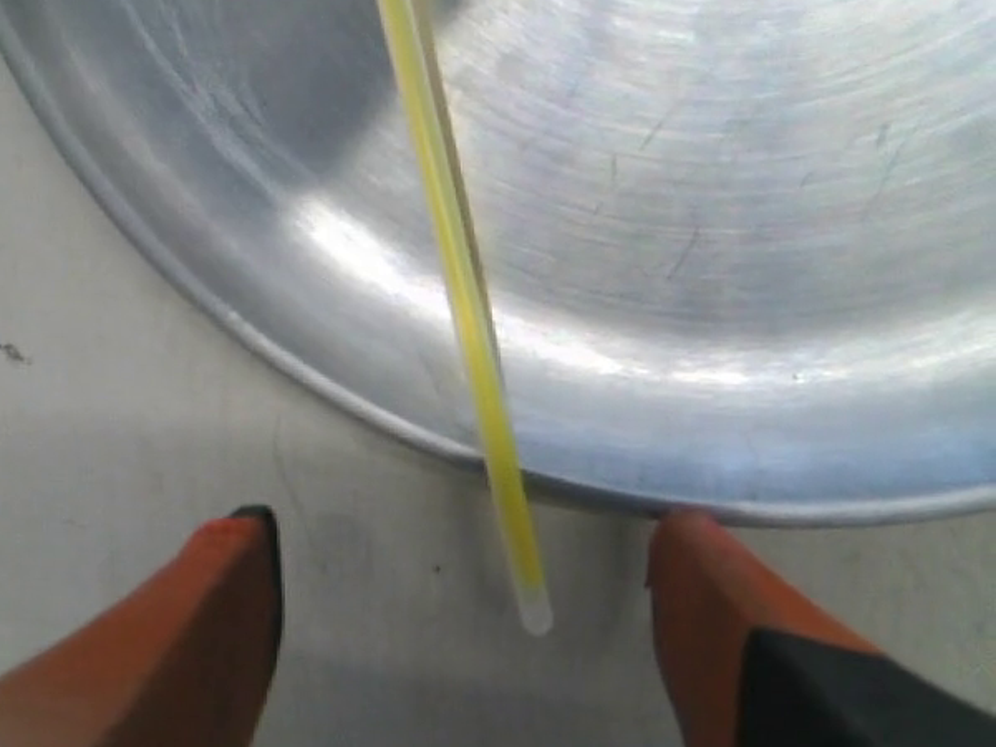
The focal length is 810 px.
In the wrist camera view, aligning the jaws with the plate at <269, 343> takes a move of 3.4cm to the left and 2.5cm up.
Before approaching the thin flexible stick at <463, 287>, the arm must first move 0.2cm to the left and 3.4cm up.
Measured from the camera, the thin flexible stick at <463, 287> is 13.6cm away.
